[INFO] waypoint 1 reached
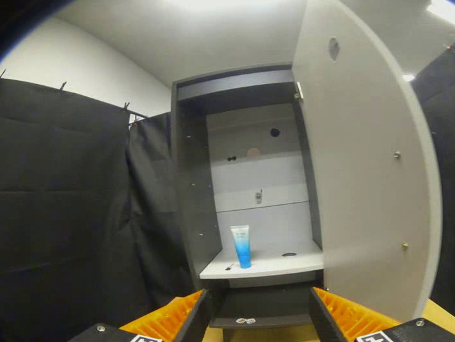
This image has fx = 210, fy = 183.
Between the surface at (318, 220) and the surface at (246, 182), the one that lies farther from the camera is the surface at (246, 182).
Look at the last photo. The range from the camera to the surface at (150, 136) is 123.4 centimeters.
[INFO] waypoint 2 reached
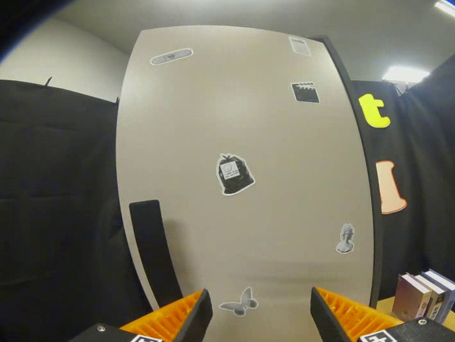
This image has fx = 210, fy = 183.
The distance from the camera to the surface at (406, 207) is 79.4 centimeters.
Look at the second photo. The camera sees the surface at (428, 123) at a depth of 74.1 centimeters.
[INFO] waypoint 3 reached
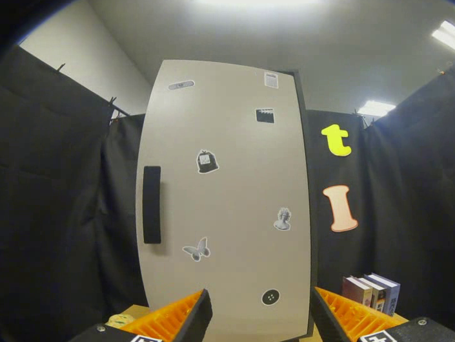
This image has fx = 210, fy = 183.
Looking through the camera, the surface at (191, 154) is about 30.3 centimeters away.
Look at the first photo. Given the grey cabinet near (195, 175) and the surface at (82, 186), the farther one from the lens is the surface at (82, 186).
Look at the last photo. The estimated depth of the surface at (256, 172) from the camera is 31.2 centimeters.
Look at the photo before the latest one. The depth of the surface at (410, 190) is 81.4 centimeters.
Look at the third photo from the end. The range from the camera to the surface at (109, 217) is 101.8 centimeters.
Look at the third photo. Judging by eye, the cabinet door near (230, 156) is 31.3 centimeters from the camera.
